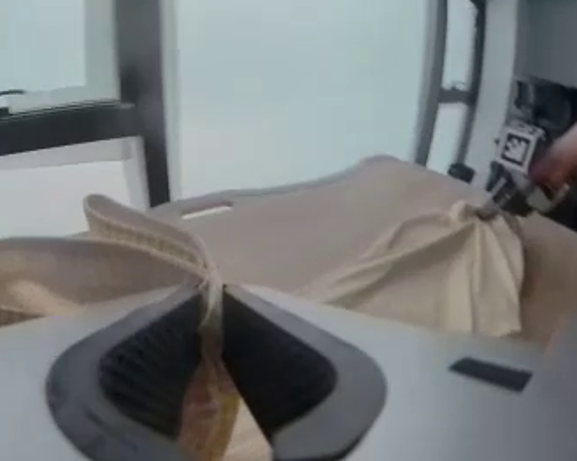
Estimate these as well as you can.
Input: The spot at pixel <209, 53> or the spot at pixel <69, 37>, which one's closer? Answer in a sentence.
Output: Of the spot at pixel <69, 37> and the spot at pixel <209, 53>, nearest the camera position is the spot at pixel <69, 37>.
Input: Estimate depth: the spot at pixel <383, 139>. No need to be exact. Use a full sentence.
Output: The distance from the camera to the spot at pixel <383, 139> comes out to 1448mm.
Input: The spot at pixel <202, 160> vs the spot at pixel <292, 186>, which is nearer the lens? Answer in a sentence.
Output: Depth-wise, of the spot at pixel <202, 160> and the spot at pixel <292, 186>, the nearer is the spot at pixel <292, 186>.
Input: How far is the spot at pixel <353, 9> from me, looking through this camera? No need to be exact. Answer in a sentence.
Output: Relative to the camera, the spot at pixel <353, 9> sits at a depth of 912mm.
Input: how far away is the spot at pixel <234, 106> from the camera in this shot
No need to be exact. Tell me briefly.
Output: The spot at pixel <234, 106> is at a depth of 821mm.
